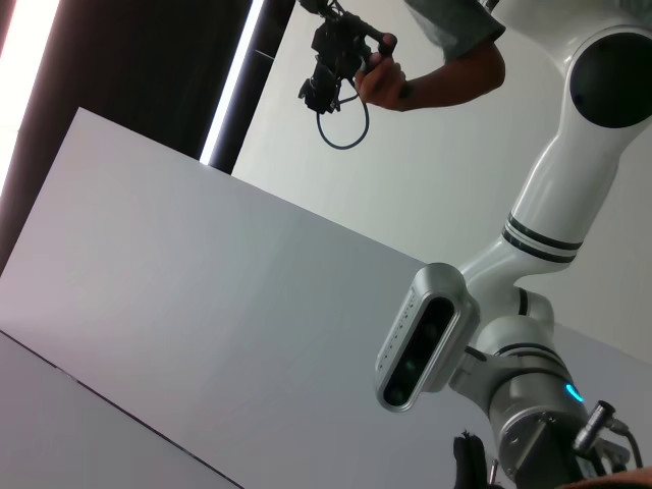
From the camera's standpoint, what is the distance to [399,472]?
2.611 ft

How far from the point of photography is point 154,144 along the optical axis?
954mm

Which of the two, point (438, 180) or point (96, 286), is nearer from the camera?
point (96, 286)

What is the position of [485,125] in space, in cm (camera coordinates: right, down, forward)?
(54.4, -39.9, 204.2)

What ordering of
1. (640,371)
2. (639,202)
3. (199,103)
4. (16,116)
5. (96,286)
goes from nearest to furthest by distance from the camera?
(640,371) < (96,286) < (639,202) < (16,116) < (199,103)

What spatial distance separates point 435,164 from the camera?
6.816ft

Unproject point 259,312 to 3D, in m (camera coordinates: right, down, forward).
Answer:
(-0.084, 0.091, 0.871)

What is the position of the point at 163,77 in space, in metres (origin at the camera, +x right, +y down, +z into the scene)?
(-0.768, -0.838, 3.083)

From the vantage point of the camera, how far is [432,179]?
2.07m

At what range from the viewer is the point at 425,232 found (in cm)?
206.2

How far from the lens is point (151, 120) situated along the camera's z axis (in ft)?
10.28

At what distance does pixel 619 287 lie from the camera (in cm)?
183.2

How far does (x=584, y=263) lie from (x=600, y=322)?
180mm

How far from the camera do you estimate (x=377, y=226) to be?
7.007 feet

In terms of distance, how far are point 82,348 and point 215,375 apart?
0.21m

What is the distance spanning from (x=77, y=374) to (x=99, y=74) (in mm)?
2252

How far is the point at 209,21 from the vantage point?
3131 millimetres

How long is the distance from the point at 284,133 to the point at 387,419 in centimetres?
170.4

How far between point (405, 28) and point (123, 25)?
137.7 cm

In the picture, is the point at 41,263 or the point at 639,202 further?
the point at 639,202

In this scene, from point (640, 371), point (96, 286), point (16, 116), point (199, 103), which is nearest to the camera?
point (640, 371)

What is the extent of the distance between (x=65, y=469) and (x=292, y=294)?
35.4 centimetres

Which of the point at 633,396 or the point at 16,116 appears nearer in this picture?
the point at 633,396
